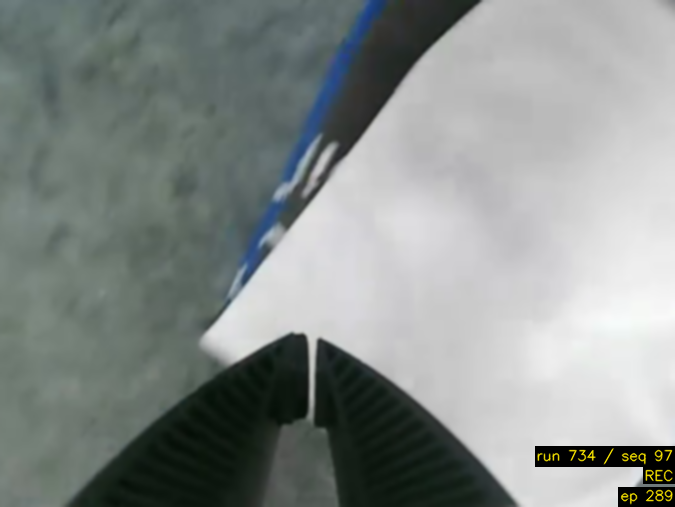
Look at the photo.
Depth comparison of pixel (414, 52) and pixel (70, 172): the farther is pixel (70, 172).
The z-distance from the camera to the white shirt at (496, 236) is 18.2 centimetres.
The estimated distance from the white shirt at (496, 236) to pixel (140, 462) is 13.1 centimetres.
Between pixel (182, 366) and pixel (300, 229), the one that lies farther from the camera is pixel (182, 366).
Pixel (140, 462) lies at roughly 8.9 centimetres from the camera.
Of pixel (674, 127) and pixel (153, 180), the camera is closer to pixel (674, 127).
